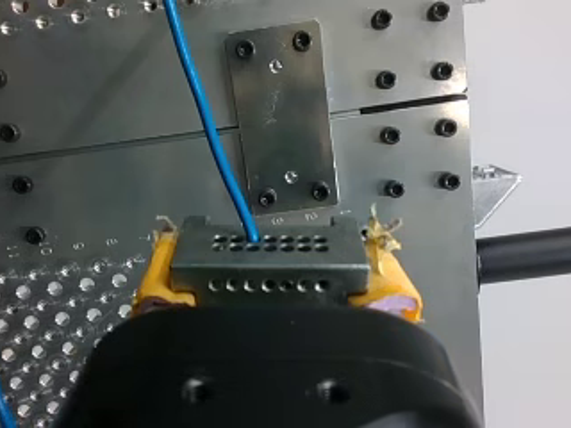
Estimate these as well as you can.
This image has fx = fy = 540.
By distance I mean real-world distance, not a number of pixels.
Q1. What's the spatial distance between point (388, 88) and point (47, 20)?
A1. 0.189m

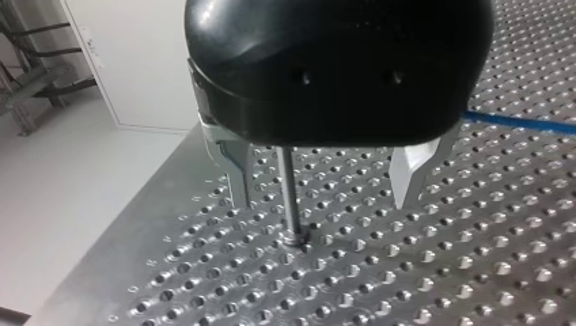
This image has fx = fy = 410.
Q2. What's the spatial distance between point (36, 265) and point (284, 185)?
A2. 1.314m

